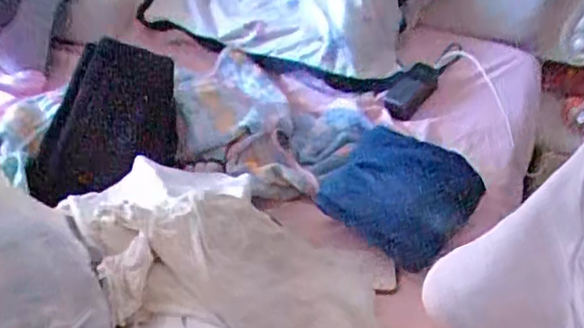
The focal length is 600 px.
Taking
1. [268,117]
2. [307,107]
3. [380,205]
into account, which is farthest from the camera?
[307,107]

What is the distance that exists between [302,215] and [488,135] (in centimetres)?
45.2

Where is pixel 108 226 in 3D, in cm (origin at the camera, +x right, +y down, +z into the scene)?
(-26.0, 8.8, 85.4)

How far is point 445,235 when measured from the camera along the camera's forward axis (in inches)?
41.12

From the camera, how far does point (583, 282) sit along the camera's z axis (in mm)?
250

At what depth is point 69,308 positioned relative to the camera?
67.7 centimetres

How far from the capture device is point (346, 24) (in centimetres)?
131.3

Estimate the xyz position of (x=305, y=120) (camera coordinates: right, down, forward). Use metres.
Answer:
(0.028, -0.089, 1.244)

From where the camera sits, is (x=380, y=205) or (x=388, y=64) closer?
(x=380, y=205)

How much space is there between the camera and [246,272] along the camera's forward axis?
2.860 ft

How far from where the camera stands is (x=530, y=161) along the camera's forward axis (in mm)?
1286

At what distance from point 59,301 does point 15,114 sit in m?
0.70

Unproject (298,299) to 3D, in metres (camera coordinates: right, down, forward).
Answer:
(0.009, 0.199, 0.886)

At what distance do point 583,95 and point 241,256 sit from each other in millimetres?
924

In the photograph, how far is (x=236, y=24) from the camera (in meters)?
1.42

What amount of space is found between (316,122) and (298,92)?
0.15 metres

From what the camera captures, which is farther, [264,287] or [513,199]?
[513,199]

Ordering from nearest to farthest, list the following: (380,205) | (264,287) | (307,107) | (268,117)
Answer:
1. (264,287)
2. (380,205)
3. (268,117)
4. (307,107)

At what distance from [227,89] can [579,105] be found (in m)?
0.79

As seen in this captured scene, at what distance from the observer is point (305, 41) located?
1374mm

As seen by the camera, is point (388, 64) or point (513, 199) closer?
point (513, 199)

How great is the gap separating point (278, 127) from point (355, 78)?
0.894 feet

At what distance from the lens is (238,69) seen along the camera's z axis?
56.03 inches
